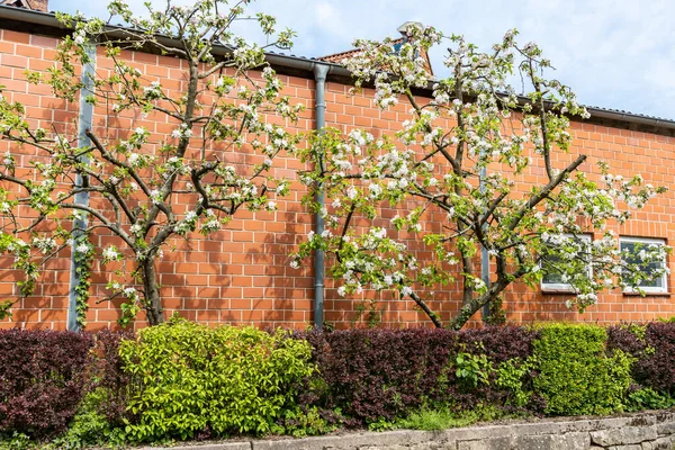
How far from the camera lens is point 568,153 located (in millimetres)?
9703

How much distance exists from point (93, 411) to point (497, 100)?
6.56m

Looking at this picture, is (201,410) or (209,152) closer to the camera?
(201,410)

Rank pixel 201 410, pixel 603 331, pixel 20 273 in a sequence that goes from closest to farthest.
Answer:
pixel 201 410 → pixel 20 273 → pixel 603 331

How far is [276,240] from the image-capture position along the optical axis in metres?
7.57

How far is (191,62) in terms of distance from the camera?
676 centimetres

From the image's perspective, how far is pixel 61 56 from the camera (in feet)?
21.3

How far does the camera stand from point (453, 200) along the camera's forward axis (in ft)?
22.8

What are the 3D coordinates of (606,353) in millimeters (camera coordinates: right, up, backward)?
(3371, -1612, -7629)

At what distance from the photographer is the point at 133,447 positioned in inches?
203

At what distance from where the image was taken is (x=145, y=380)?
5.34m

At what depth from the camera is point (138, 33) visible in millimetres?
7086

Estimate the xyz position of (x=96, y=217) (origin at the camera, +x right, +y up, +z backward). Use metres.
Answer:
(-2.68, 0.08, -6.76)

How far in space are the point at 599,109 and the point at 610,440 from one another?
529 centimetres

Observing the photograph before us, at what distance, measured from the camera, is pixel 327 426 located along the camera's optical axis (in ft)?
19.3

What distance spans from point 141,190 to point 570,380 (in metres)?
5.43

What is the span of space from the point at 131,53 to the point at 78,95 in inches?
31.3

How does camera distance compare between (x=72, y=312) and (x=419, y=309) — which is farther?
(x=419, y=309)

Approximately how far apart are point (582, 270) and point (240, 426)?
186 inches

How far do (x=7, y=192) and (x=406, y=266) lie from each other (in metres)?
4.49

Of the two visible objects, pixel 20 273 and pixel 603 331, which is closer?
pixel 20 273

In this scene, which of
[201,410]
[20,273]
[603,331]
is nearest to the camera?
[201,410]

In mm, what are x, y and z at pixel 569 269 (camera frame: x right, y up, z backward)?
(2829, -541, -7426)
